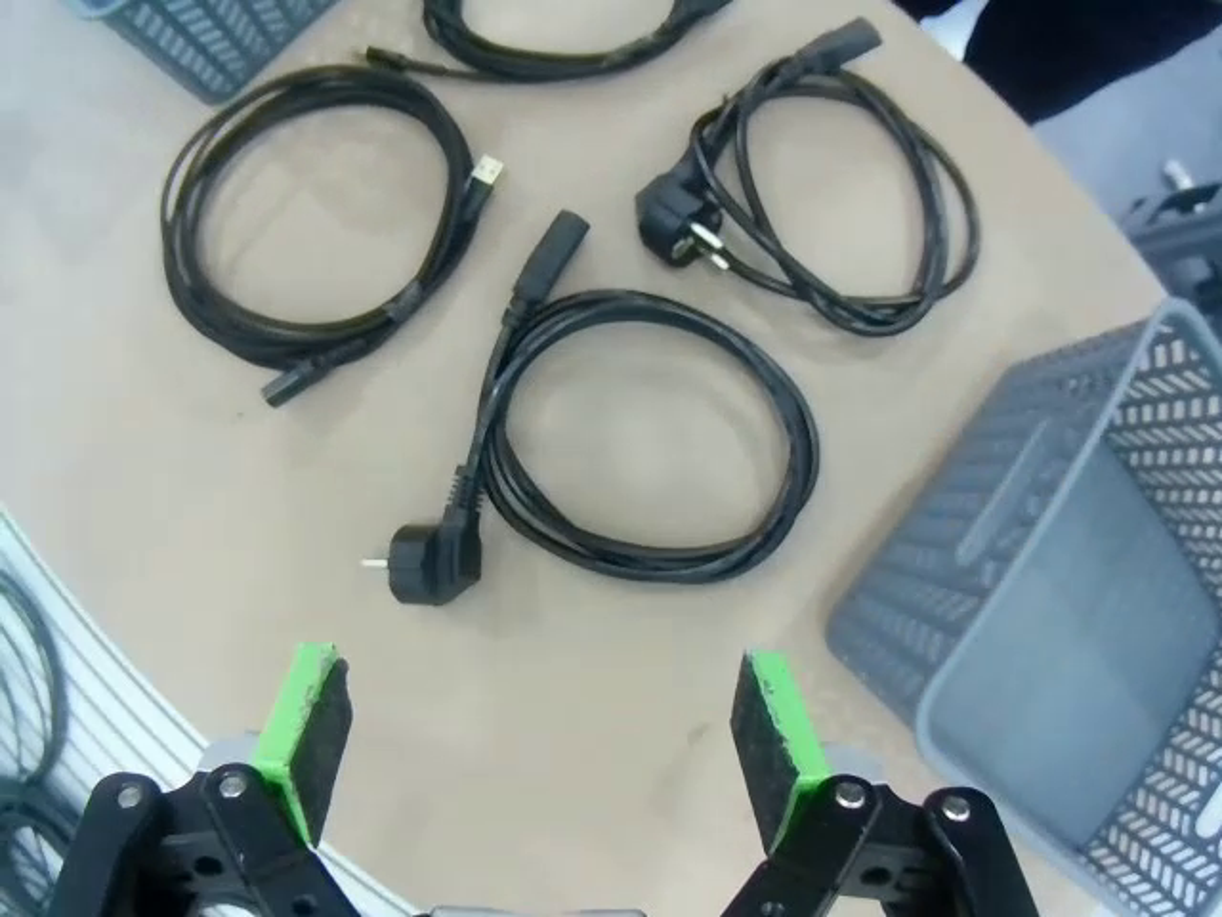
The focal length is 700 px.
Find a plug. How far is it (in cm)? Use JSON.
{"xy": [434, 562], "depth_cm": 30.0}
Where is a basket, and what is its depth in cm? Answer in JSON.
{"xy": [1033, 619], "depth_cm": 34.2}
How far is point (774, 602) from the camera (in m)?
0.338
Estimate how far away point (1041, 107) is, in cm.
63.2
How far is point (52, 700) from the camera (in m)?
0.457
